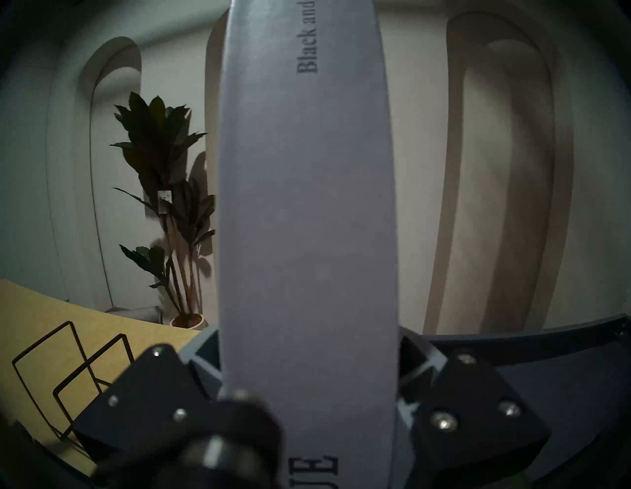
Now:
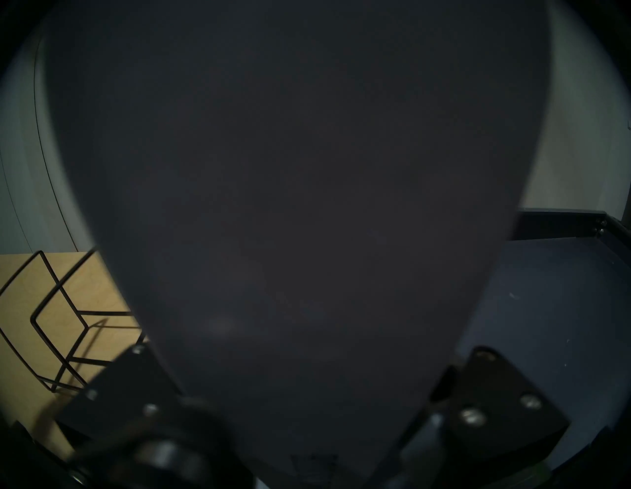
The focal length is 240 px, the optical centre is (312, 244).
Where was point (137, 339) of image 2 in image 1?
hidden
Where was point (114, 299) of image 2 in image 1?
hidden
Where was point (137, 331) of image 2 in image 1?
hidden
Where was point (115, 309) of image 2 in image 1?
hidden
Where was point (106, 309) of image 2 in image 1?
hidden
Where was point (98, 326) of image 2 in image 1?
hidden
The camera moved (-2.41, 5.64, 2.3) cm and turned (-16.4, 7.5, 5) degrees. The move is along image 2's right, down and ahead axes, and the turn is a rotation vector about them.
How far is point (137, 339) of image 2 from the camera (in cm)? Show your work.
Match in image 1: hidden, so can't triangulate
Estimated depth ≈ 28.9 cm
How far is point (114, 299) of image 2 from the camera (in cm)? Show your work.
Match in image 1: hidden, so can't triangulate
Estimated depth ≈ 35.7 cm
